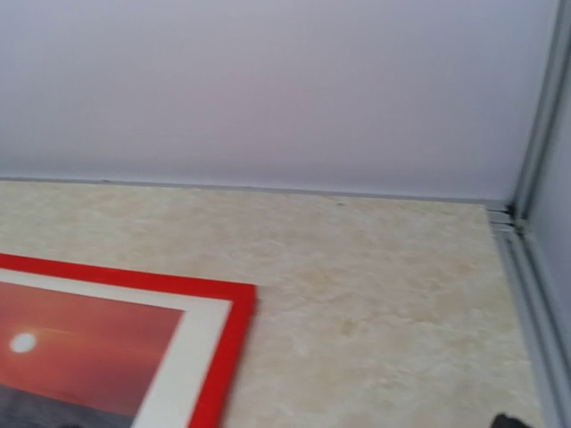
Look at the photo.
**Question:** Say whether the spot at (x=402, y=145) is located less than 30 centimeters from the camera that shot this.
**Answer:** no

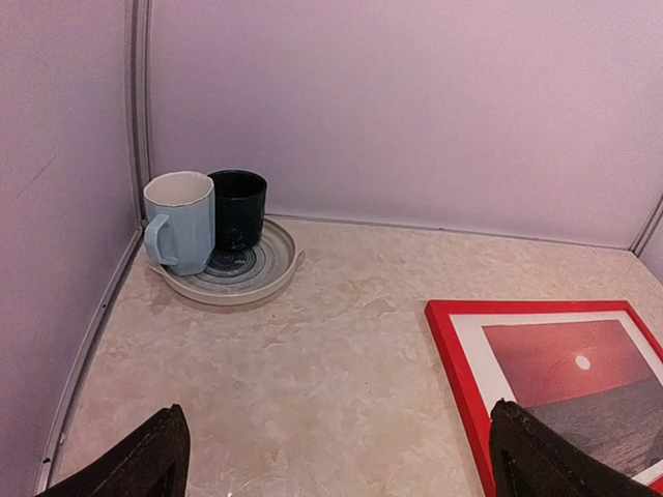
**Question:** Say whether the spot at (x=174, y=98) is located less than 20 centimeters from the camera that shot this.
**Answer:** no

